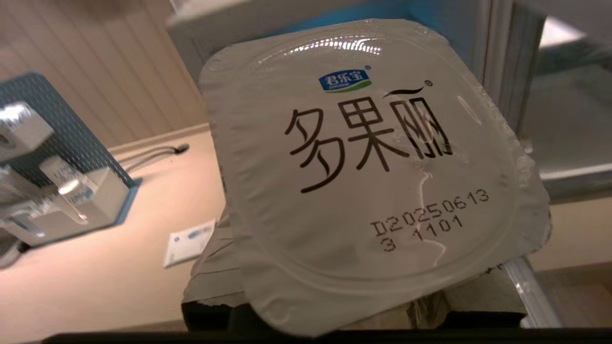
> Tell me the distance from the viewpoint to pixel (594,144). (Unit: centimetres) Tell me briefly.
In camera coordinates, pixel (594,144) has a depth of 62.5 cm.
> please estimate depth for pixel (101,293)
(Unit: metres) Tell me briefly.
The camera is separated from pixel (101,293) by 0.698 m.
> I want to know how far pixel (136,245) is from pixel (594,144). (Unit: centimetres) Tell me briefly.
As the crow flies, pixel (136,245) to pixel (594,144) is 105.5 cm.
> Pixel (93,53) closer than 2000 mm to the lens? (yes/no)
yes
